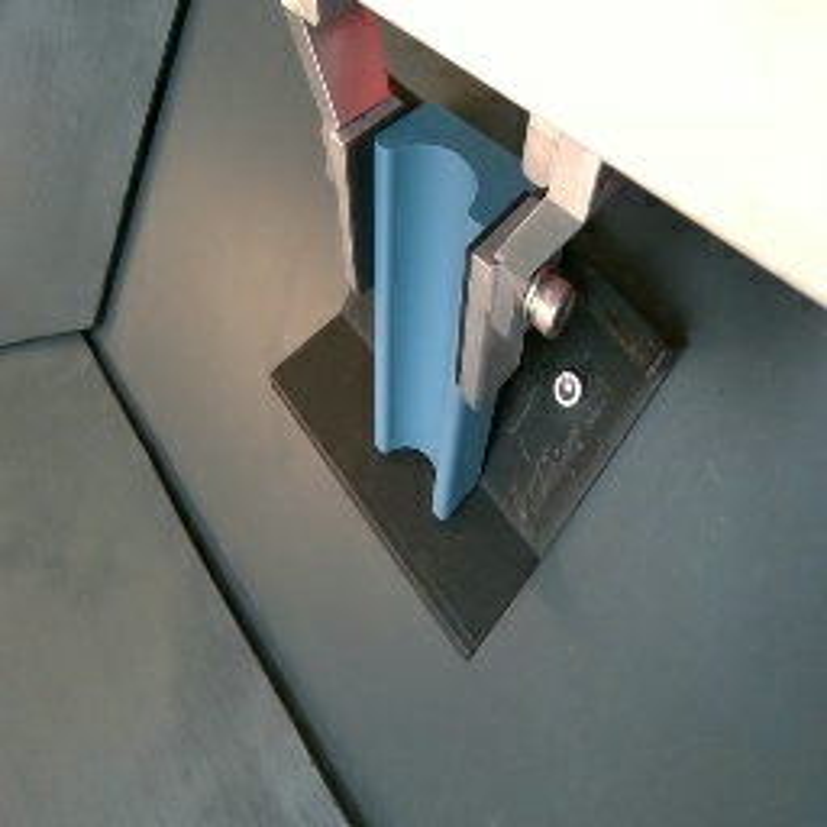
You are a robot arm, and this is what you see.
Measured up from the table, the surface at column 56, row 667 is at 7cm.
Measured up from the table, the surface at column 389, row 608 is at 0cm.
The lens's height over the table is 19cm.
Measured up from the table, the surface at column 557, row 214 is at 8cm.
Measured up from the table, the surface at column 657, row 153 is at 12cm.
